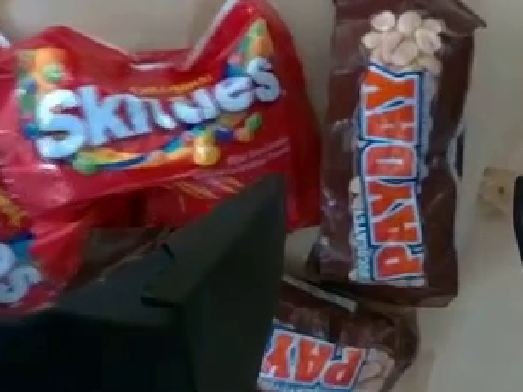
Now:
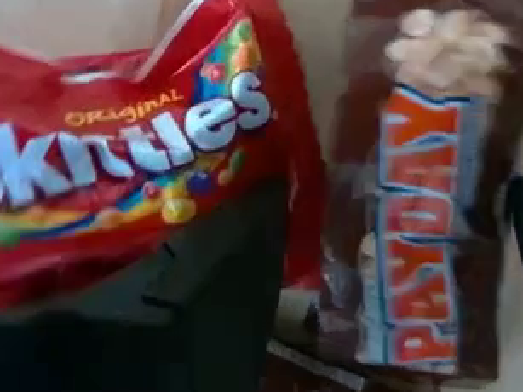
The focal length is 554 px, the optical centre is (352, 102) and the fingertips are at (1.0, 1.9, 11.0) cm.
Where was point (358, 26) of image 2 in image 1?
[341, 25]
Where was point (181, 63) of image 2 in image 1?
[214, 56]
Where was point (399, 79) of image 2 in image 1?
[371, 60]
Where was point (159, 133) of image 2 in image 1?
[194, 99]
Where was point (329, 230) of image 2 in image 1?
[326, 177]
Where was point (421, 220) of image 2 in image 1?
[393, 165]
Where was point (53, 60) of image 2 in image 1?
[125, 52]
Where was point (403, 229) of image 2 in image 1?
[380, 173]
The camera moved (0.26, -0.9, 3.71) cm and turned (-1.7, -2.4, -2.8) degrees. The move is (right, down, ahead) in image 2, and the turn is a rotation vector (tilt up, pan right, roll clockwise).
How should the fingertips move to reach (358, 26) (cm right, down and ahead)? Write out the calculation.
Match in image 1: (341, 25)
Lens distortion: small
Without the rotation = (341, 25) rotated by (1.7, 2.4, 2.8) degrees = (368, 8)
Shift in y = 8 - 26 = -18 px
Pixels from centre = 8 - 102 = -94 px
Depth = (focal length × move down - pixels from centre × move ahead) / shift = (554 × (-0.9) - (-94) × 3.71) / (-18) = (-498.6 - (-348.74)) / (-18) = -149.86 / (-18) = 8.3 cm
Right of the camera = (x - centre x) × depth / focal length = (358 - 352) × 8.3 / 554 = 0.1 cm
Down from the camera = (y - centre y) × depth / focal length = (26 - 102) × 8.3 / 554 = -1.1 cm
Offset = (right, down, depth) - fingertips = (0.1, -1.1, 8.3) - (1.0, 1.9, 11.0) = (-0.9, -3.0, -2.7) cm
Would closing now pinch that exact spot? no
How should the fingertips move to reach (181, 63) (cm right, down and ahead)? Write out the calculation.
Match in image 1: (214, 56)
Lens distortion: small
Without the rotation = (214, 56) rotated by (1.7, 2.4, 2.8) degrees = (241, 34)
Shift in x = 241 - 181 = 60 px
Pixels from centre = 241 - 352 = -111 px
Depth = (focal length × move right - pixels from centre × move ahead) / shift = (554 × 0.26 - (-111) × 3.71) / 60 = (144.04 - (-411.81)) / 60 = 555.85 / 60 = 9.3 cm
Right of the camera = (x - centre x) × depth / focal length = (181 - 352) × 9.3 / 554 = -2.9 cm
Down from the camera = (y - centre y) × depth / focal length = (63 - 102) × 9.3 / 554 = -0.7 cm
Offset = (right, down, depth) - fingertips = (-2.9, -0.7, 9.3) - (1.0, 1.9, 11.0) = (-3.9, -2.6, -1.7) cm
Would closing now pinch that exact spot? no
